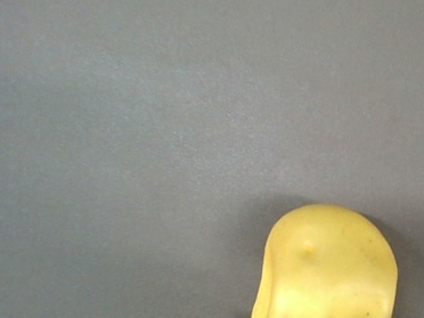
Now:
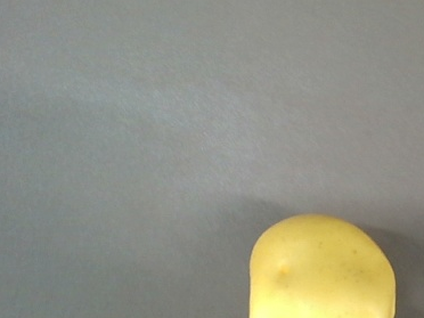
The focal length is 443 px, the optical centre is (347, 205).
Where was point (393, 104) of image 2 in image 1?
[421, 90]
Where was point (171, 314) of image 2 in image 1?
[188, 296]
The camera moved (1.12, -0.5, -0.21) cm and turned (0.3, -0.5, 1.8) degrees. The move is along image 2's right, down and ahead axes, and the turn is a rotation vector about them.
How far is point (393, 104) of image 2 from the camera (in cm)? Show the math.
In image 1: (421, 90)
Lens distortion: small
With the camera's turn undone = (421, 90) rotated by (-0.3, 0.5, -1.8) degrees = (421, 90)
Parallax in x = 421 - 393 = 28 px
Pixels from centre = 421 - 347 = 74 px
Depth = (focal length * move right - pixels from centre * move ahead) / parallax = (443 * 1.12 - 74 * (-0.21)) / 28 = (496.16 - (-15.54)) / 28 = 511.7 / 28 = 18.3 cm
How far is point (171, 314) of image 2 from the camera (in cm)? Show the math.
In image 1: (188, 296)
Lens distortion: small
With the camera's turn undone = (188, 296) rotated by (-0.3, 0.5, -1.8) degrees = (195, 303)
Parallax in x = 195 - 171 = 24 px
Pixels from centre = 195 - 347 = -152 px
Depth = (focal length * move right - pixels from centre * move ahead) / parallax = (443 * 1.12 - (-152) * (-0.21)) / 24 = (496.16 - 31.92) / 24 = 464.24 / 24 = 19.3 cm
